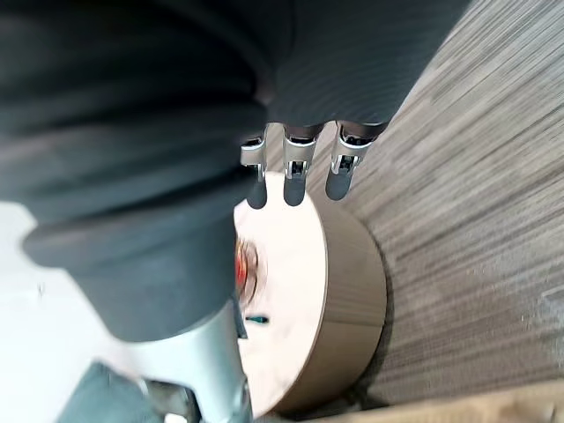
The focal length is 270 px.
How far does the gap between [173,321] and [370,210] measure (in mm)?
726

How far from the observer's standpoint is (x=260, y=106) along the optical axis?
0.063 meters

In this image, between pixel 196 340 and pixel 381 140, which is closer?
pixel 196 340

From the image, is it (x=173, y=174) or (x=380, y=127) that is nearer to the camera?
(x=173, y=174)

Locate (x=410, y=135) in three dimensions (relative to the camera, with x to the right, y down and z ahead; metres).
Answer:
(0.353, -0.229, 0.697)

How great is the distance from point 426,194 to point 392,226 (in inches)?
4.18

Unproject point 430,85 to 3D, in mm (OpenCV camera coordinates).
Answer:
(403, -357, 689)

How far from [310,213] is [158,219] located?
49.6 centimetres

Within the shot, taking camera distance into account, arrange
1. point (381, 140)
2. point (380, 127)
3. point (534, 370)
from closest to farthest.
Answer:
point (380, 127), point (534, 370), point (381, 140)

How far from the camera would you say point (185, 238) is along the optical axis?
60 mm

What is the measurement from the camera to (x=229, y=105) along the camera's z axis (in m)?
0.055

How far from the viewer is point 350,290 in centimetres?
53.9

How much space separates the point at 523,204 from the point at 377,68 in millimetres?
607

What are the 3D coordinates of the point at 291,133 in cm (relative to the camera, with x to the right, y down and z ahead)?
(0.8, -4.2, 12.5)

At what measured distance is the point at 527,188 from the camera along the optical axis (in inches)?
19.28

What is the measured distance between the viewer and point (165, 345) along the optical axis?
0.068 metres

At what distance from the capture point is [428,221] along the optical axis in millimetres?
607

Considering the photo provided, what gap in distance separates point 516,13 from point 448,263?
0.577 meters

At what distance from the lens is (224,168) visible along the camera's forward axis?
0.063 m

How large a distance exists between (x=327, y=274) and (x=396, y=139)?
0.462 m

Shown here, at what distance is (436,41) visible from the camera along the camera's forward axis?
61 mm

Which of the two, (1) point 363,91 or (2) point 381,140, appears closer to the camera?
(1) point 363,91

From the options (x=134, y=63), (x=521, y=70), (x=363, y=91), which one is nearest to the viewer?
(x=134, y=63)
